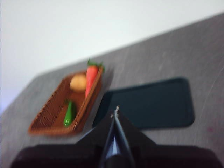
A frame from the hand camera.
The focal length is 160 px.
<question>how far do the fingers have to go forward to get to the flat dark tray at pixel <151, 103>
[mm] Format: JSON</question>
<answer>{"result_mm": 270}</answer>
<question>to reach the flat dark tray at pixel <151, 103> do the jaws go right? Format: JSON</question>
<answer>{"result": true}</answer>
